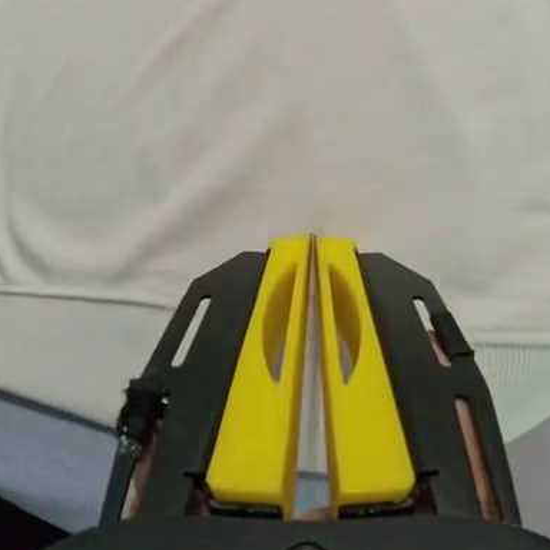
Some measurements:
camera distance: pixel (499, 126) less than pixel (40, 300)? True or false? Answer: true
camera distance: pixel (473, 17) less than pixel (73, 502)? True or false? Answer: true
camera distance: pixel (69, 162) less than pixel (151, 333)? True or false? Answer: false
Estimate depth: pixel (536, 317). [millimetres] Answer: 156
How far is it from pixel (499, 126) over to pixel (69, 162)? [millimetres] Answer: 257
